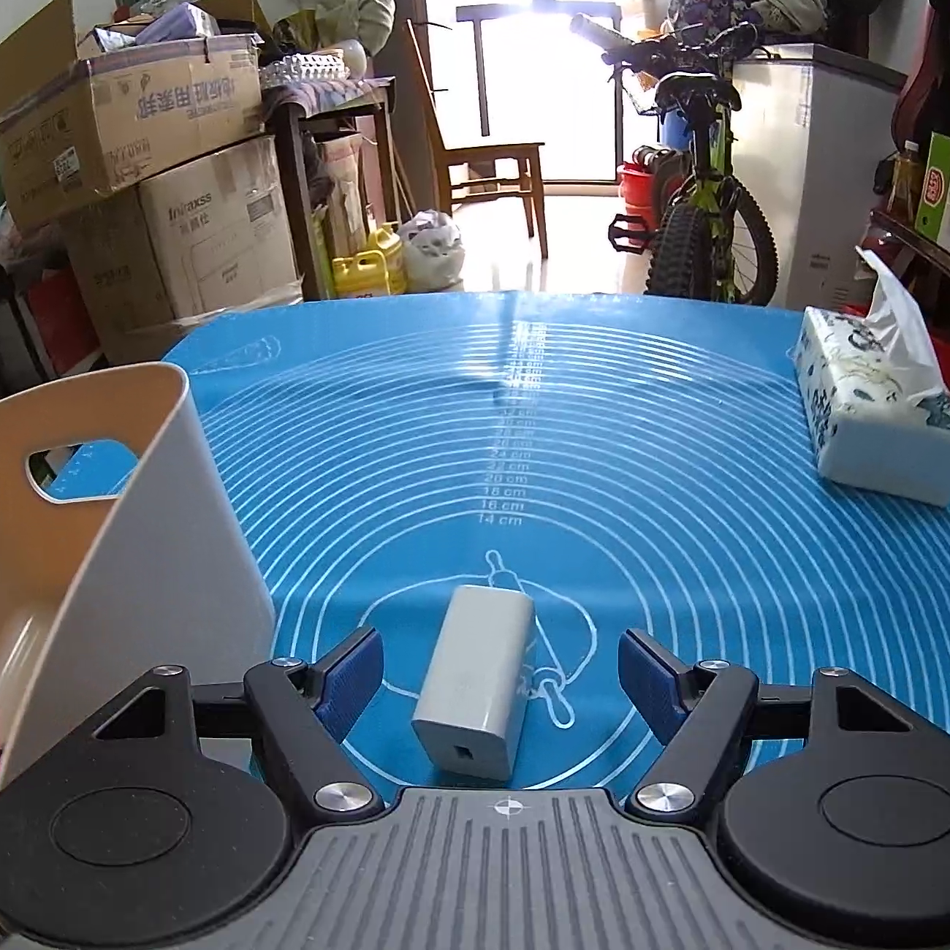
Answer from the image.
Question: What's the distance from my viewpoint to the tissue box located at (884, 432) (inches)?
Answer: approximately 9.0in

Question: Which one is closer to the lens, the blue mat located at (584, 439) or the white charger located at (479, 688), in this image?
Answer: the white charger

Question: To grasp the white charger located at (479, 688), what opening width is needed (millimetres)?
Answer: approximately 29mm

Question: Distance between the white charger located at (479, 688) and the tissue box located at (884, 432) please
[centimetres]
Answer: approximately 23.2cm

